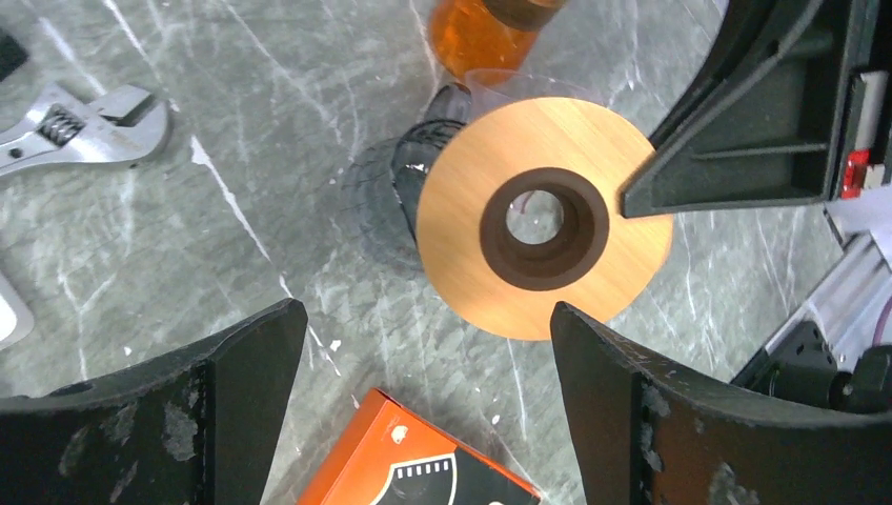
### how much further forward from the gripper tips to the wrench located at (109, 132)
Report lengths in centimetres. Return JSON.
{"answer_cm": 15}

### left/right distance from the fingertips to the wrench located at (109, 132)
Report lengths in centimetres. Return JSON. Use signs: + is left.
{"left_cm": 21}

